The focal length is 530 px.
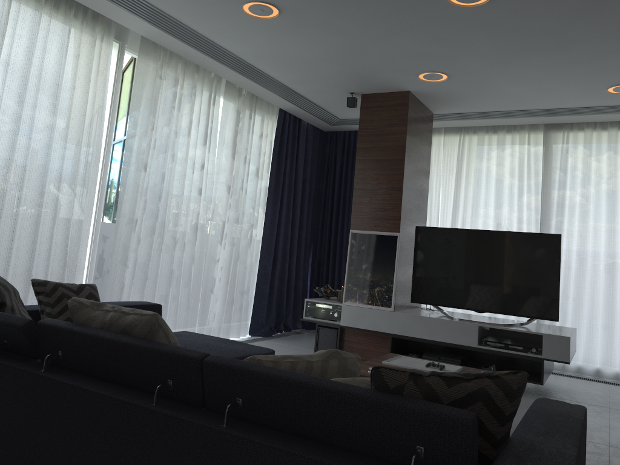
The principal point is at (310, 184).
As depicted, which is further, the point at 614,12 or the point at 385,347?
the point at 385,347

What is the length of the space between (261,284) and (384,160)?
200cm

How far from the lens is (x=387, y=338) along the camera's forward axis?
478 centimetres

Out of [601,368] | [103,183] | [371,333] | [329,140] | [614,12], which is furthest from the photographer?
[329,140]

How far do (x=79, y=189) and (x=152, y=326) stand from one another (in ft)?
8.00

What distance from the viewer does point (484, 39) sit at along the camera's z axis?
378 cm

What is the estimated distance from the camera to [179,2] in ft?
11.9

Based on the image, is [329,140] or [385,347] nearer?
[385,347]

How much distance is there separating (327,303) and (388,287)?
2.14ft

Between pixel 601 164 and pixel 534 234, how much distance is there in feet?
5.44

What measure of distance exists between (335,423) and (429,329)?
131 inches

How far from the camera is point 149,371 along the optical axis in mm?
1755

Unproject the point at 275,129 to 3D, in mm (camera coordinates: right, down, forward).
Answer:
(-394, -633, 6166)

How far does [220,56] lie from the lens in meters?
4.57

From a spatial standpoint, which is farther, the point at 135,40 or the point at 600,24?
the point at 135,40

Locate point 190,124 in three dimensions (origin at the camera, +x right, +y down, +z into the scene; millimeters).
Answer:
(-1078, -544, 4820)

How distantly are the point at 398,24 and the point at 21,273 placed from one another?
304cm

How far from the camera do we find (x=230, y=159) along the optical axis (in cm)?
535

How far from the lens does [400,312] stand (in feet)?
15.7

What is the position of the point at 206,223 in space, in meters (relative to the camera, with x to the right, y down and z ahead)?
(-0.99, 0.37, 5.10)

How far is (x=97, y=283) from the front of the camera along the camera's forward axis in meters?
4.29

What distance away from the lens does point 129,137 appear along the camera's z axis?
4.27 meters

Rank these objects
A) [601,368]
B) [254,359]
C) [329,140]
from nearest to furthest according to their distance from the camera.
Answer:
[254,359]
[601,368]
[329,140]
